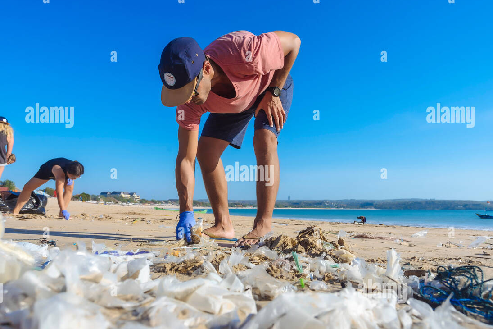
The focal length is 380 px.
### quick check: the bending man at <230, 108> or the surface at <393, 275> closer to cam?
The surface at <393, 275>

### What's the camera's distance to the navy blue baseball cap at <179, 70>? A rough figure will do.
Approx. 1.4 m

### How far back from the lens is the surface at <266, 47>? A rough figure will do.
Approx. 1.6 m

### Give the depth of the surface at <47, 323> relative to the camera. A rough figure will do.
Approx. 0.7 m

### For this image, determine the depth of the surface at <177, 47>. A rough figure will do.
Approx. 1.4 m

